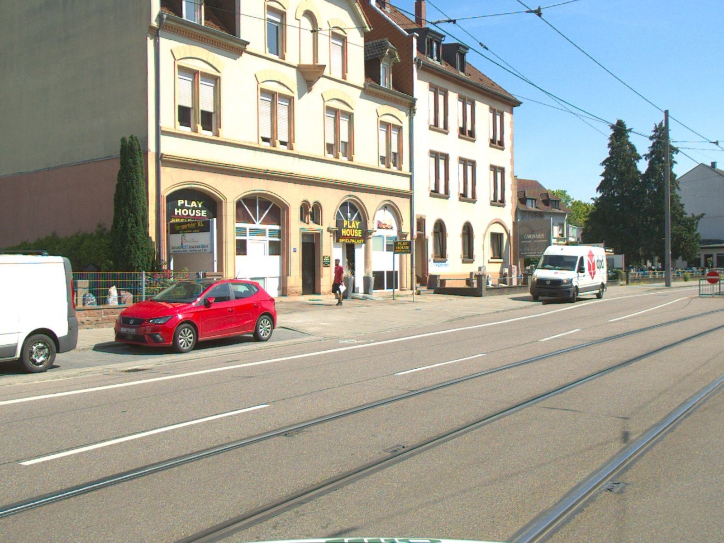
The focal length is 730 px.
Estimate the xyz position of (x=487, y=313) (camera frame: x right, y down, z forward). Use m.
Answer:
(4.51, 1.44, 26.43)

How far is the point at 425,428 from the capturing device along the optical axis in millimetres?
7416

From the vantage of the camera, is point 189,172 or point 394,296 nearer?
point 189,172

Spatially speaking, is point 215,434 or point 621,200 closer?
point 215,434

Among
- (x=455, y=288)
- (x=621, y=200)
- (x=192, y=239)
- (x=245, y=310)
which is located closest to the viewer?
(x=245, y=310)

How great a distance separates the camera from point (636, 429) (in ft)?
23.6

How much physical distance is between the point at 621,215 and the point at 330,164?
55.8 metres

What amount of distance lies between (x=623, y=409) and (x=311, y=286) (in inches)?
910

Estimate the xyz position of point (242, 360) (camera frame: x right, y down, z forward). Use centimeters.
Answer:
(-239, 170, 1456)

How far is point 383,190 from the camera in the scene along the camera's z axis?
113 feet

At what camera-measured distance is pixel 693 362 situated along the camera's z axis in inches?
475

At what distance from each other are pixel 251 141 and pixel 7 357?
16848 mm

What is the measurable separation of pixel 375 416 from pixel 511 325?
1411 cm

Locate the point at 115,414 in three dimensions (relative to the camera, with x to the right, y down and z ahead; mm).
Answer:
(-2885, 1597, 8493)

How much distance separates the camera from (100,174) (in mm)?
25168

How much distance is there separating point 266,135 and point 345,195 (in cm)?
516

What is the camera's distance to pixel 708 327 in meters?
18.9

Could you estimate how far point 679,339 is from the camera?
1708 cm

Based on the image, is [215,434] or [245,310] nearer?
[215,434]

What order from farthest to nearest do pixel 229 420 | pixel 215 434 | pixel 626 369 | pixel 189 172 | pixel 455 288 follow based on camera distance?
pixel 455 288 → pixel 189 172 → pixel 626 369 → pixel 229 420 → pixel 215 434

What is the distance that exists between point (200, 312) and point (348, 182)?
1755 centimetres

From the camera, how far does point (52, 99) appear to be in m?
27.0

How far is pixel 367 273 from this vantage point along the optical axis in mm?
33085
